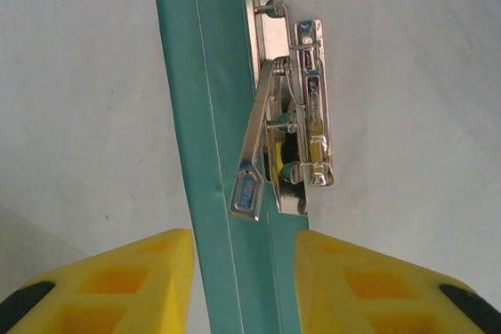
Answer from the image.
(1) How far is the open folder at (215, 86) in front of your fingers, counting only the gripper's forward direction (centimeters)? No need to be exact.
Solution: 8 centimeters
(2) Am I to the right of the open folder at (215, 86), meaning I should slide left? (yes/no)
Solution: yes
